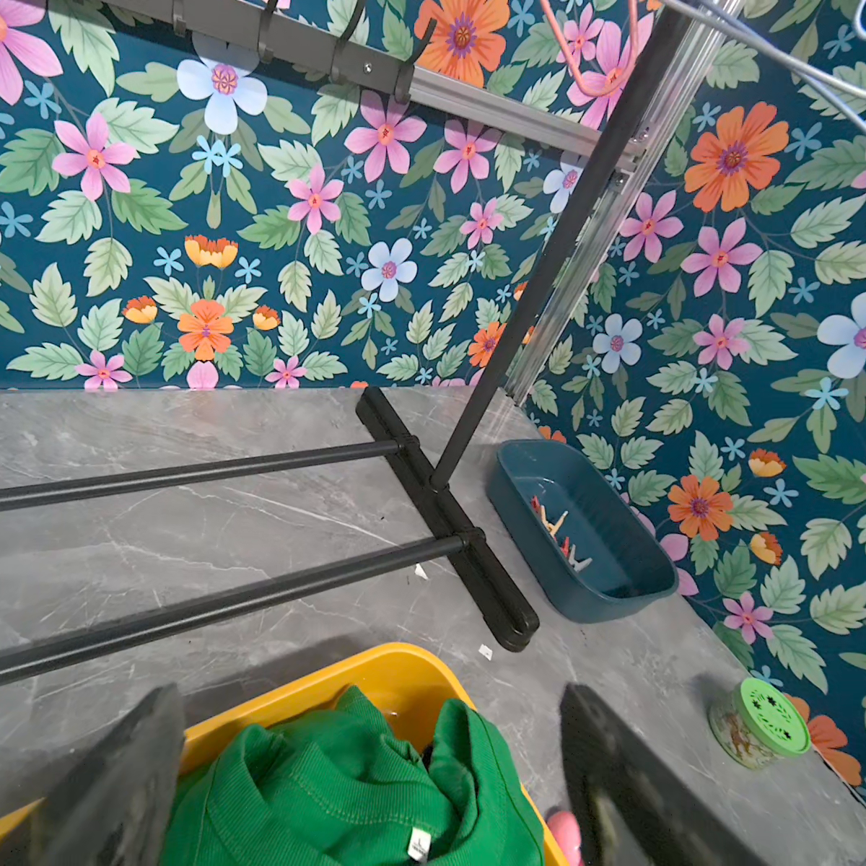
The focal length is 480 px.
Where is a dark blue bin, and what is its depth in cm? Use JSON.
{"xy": [631, 575], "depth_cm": 64.0}
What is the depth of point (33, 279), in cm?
52.5
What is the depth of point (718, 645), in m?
0.620
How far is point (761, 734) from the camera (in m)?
0.473
